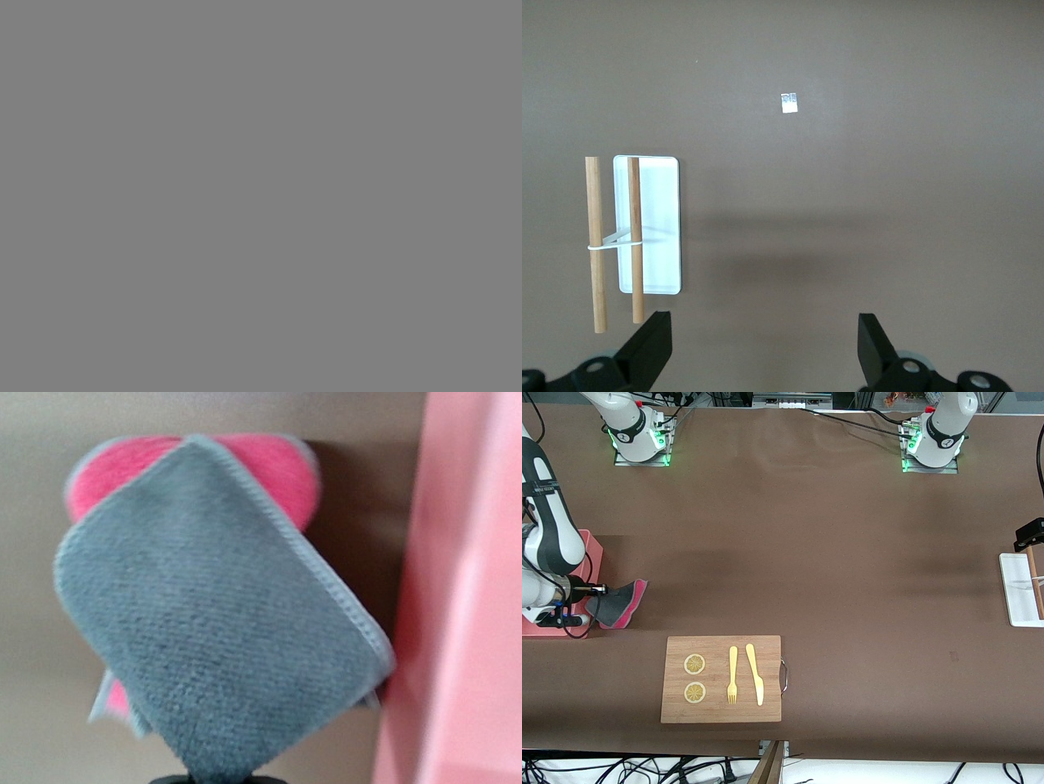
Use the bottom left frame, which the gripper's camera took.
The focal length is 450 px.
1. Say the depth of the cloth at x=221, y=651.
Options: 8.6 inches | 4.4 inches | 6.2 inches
4.4 inches
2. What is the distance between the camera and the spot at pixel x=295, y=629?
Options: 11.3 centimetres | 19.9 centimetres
11.3 centimetres
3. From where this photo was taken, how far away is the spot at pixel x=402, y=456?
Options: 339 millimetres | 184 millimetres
184 millimetres
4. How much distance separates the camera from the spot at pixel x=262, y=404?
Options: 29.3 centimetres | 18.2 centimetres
18.2 centimetres
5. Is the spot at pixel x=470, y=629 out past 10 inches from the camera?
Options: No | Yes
No
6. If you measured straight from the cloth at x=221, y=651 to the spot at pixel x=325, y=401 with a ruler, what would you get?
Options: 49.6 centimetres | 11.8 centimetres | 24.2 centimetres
11.8 centimetres
